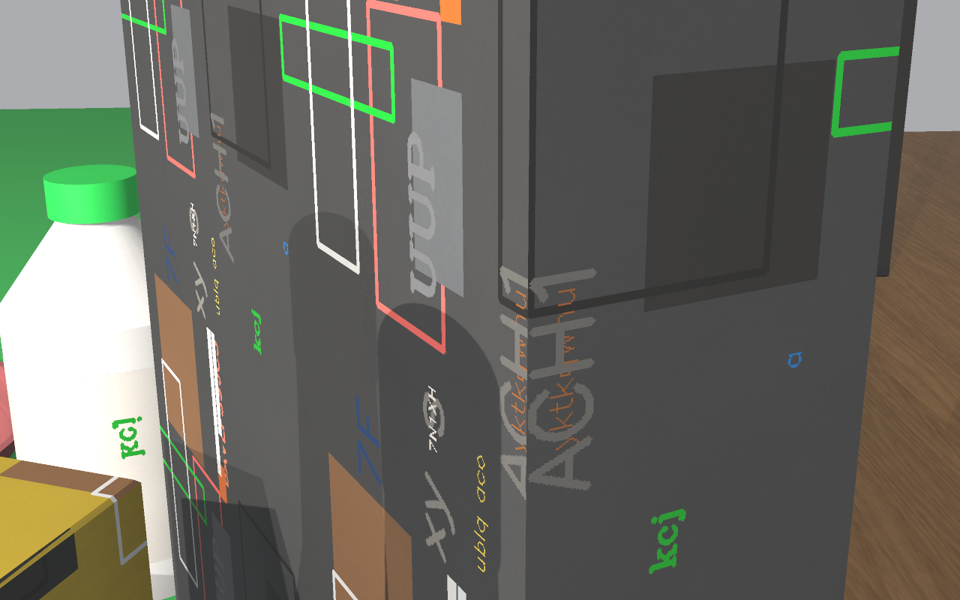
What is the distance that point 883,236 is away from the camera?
119.41 inches

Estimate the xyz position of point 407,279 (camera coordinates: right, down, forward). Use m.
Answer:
(-0.010, -0.003, 0.171)

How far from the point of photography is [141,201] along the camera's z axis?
311 millimetres

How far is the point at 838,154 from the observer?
0.519 feet

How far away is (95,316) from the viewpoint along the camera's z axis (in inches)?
15.70

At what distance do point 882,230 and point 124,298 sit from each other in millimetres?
2846

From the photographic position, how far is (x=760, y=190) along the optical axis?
15.4 cm

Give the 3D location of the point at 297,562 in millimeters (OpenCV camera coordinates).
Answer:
(-35, 50, 239)

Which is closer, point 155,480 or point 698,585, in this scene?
point 698,585

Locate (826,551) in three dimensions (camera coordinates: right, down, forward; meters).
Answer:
(0.050, 0.036, 0.179)

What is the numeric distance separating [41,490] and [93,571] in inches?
0.71

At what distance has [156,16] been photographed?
27.0 centimetres

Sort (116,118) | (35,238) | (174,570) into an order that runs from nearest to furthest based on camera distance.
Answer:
(174,570), (35,238), (116,118)

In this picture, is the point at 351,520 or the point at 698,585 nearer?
the point at 698,585

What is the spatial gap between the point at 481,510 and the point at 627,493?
0.063ft

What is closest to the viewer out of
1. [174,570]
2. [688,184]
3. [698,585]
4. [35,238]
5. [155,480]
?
[688,184]

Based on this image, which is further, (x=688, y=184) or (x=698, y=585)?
(x=698, y=585)

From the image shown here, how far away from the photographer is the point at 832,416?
171 millimetres

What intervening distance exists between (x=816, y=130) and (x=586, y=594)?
65 millimetres

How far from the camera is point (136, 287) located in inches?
16.01

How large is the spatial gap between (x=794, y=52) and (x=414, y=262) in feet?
0.183

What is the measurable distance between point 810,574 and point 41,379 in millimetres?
294

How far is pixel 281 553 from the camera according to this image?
0.813 ft
